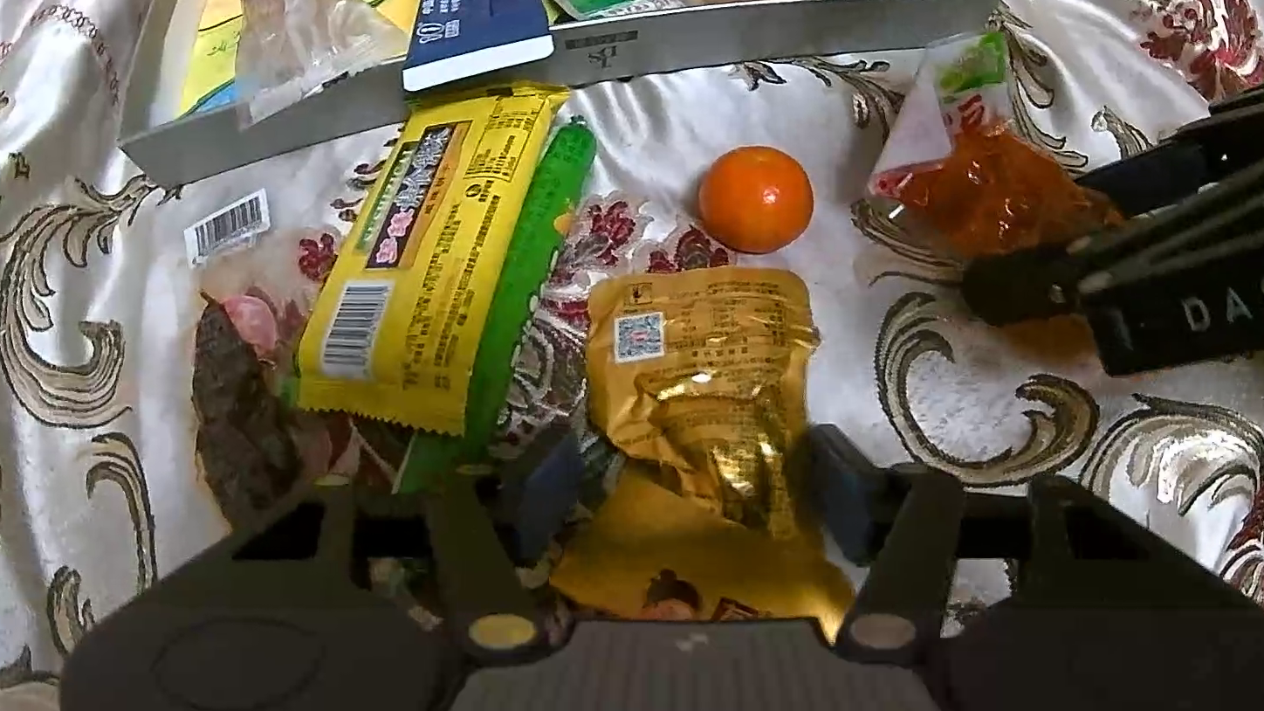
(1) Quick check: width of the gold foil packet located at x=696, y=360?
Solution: 54 mm.
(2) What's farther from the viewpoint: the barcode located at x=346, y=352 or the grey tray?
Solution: The grey tray.
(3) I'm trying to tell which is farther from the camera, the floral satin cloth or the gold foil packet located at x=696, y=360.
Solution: The floral satin cloth.
